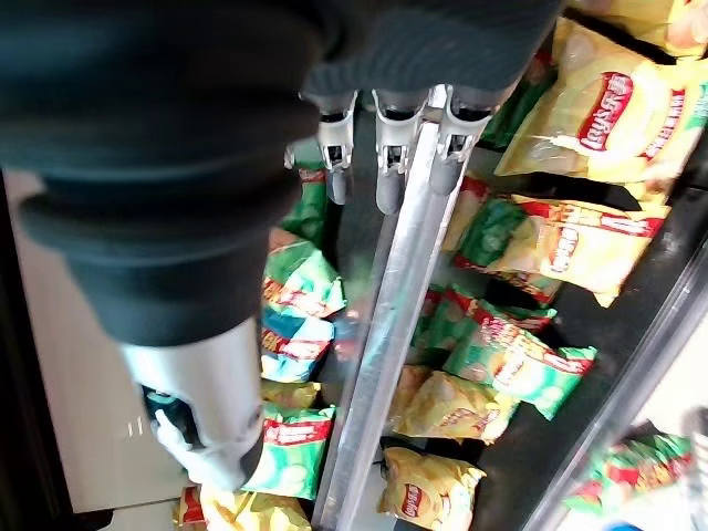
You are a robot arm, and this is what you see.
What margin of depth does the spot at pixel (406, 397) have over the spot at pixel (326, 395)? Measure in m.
0.162m.

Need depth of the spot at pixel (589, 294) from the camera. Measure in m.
0.545m.

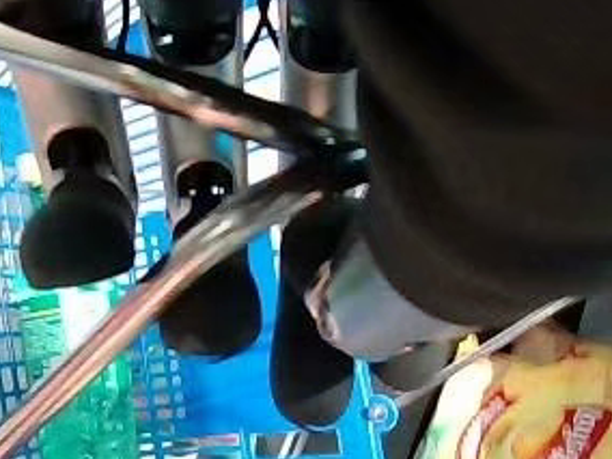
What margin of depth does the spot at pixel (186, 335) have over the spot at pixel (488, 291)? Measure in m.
0.042m.

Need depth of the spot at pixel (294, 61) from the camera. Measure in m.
0.132m.

